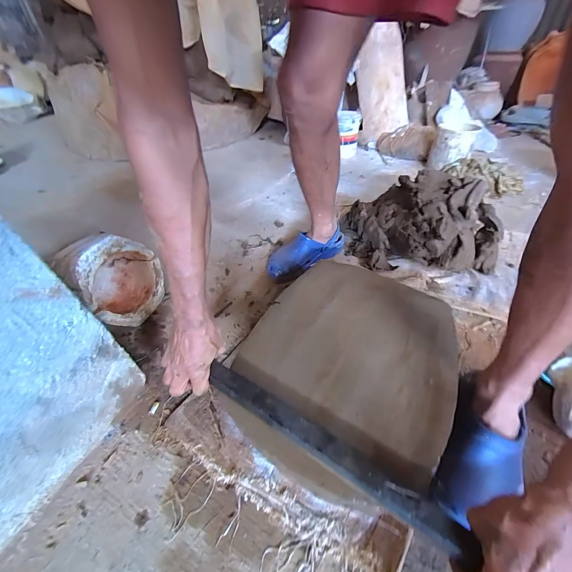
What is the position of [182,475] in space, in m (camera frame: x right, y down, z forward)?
(-0.171, 0.312, 0.446)

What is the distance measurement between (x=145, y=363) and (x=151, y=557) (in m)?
0.322

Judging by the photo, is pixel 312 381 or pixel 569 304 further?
pixel 312 381

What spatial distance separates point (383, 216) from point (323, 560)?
70.5cm

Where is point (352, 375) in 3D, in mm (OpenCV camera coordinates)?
(109, 147, 443)

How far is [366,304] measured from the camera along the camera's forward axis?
54.5 cm

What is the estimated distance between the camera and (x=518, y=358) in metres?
0.375

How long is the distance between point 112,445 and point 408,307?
1.990 ft

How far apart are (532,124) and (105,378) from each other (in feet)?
7.915

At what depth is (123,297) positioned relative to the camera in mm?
693

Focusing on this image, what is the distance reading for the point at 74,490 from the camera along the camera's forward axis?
43.5cm

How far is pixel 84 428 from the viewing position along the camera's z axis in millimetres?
451

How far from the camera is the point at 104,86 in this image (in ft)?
4.379

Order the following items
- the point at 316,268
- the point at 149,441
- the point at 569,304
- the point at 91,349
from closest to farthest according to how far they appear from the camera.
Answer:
the point at 569,304 < the point at 91,349 < the point at 149,441 < the point at 316,268

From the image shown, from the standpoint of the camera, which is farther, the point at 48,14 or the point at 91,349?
the point at 48,14

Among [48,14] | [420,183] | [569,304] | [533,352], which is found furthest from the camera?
[48,14]

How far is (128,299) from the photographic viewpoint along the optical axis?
68.8 centimetres

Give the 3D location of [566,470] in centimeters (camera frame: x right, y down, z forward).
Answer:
(22.5, 14.7, 21.7)

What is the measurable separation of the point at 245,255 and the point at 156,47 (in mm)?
639

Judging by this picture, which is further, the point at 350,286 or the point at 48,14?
the point at 48,14

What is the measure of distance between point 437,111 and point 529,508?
66.13 inches

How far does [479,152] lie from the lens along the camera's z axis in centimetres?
140.0

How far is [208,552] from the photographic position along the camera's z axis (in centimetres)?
37.9
